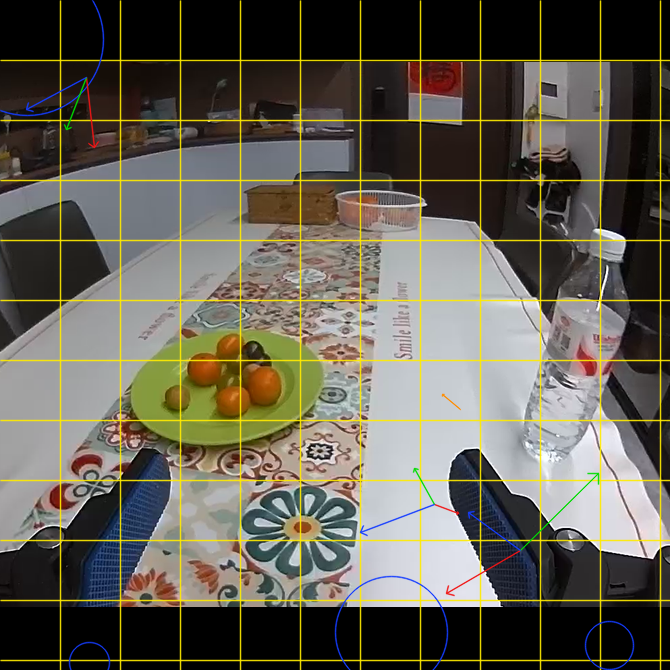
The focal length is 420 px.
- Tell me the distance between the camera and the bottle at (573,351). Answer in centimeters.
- ~30.7cm
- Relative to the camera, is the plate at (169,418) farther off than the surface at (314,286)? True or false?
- false
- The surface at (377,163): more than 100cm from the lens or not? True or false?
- true
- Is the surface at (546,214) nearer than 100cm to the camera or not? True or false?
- false
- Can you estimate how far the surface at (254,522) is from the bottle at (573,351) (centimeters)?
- ~29.6cm
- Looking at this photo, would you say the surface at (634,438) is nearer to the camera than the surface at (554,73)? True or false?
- true
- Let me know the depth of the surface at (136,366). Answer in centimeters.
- ~50.4cm
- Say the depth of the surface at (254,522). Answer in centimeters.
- ~30.5cm
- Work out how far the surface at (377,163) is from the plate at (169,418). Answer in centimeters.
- ~231.6cm
